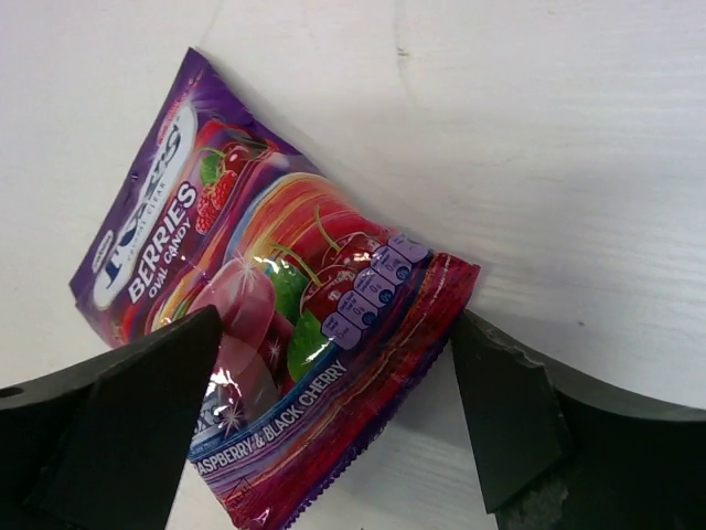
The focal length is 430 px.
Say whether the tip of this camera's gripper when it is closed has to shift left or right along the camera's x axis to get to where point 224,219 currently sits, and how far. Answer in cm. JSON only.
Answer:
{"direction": "left", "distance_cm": 3.7}

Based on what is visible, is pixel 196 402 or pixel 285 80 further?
pixel 285 80

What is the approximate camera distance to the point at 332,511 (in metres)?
0.165

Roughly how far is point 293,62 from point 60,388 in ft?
0.467

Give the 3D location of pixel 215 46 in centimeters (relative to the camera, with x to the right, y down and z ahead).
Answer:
(-6.0, -9.8, 18.6)

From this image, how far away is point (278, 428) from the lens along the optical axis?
13.6 centimetres

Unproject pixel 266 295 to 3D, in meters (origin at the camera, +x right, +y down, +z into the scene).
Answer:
(-0.027, 0.007, 0.133)

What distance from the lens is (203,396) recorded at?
0.434ft

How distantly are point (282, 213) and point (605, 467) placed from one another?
10.4 cm

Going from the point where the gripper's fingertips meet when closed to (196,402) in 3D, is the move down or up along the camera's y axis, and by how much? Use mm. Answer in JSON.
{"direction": "down", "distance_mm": 22}

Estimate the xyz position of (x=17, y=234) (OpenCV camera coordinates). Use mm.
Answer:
(-198, -22, 251)

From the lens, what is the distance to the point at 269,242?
13.4 cm

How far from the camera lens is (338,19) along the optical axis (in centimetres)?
16.2

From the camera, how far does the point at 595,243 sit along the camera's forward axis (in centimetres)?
12.7

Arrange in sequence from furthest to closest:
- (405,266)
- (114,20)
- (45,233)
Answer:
1. (45,233)
2. (114,20)
3. (405,266)

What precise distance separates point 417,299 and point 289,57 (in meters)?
0.113

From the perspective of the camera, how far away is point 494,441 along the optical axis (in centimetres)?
10.7

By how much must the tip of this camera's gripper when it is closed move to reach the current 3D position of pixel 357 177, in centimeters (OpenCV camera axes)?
(0.8, -5.1, 0.9)

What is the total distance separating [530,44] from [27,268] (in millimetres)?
278

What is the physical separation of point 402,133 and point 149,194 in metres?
0.102

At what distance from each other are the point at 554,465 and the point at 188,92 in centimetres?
17.4

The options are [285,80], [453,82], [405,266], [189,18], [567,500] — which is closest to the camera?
[567,500]

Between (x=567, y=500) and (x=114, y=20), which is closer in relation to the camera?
(x=567, y=500)

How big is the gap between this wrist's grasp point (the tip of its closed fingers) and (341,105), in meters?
0.080

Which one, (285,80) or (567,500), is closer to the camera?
(567,500)

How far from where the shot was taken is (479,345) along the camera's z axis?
120mm

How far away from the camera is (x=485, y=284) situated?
0.140m
